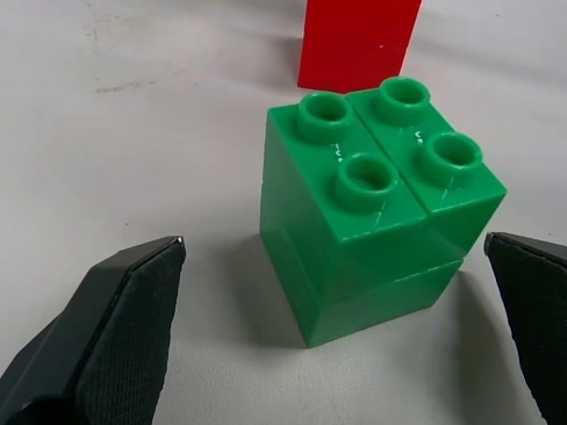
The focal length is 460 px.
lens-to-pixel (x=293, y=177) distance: 8.3 centimeters
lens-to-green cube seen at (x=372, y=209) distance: 7.4 centimeters
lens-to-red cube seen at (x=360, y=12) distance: 13.0 centimeters
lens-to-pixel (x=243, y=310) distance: 9.8 centimeters
